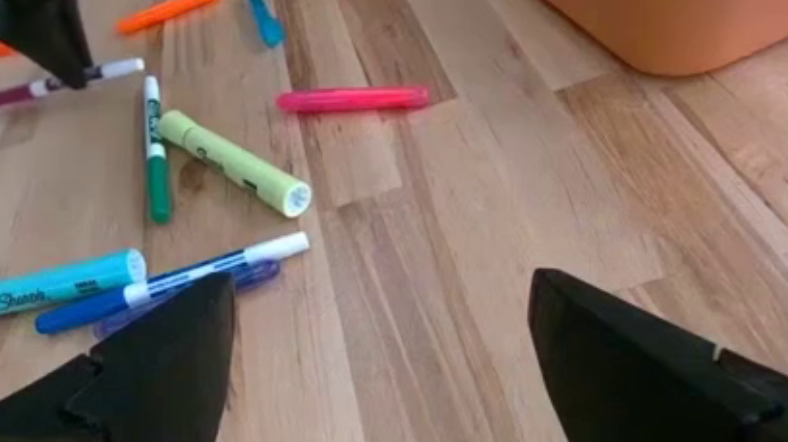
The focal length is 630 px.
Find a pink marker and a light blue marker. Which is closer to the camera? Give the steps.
Pink marker: pixel (410, 97), depth ≈ 34.0 cm
Light blue marker: pixel (58, 284), depth ≈ 30.8 cm
Compare the depths: 30.8 < 34.0
Closer to the camera: light blue marker
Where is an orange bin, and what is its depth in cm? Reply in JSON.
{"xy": [686, 0], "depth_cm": 25.8}
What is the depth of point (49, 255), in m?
0.345
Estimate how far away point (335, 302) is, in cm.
27.2
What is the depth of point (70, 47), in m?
0.409
